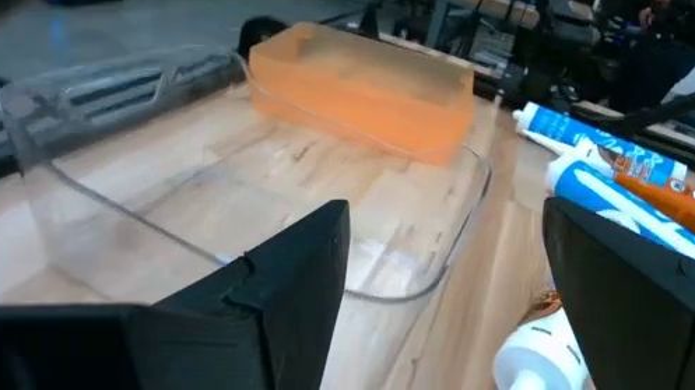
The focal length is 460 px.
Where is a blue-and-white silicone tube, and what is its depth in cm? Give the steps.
Location: (537, 119)
Opposite edges: (513, 113), (687, 171)
Apparent size = sqrt((687 - 513)^2 + (171 - 113)^2) = 183 px
Actual size ≈ 23.9 cm
Depth = focal length * actual size / apparent size = 460 * 23.9 / 183 = 60.1 cm
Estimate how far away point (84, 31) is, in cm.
283.5
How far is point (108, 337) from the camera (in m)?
0.035
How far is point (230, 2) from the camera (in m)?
4.142
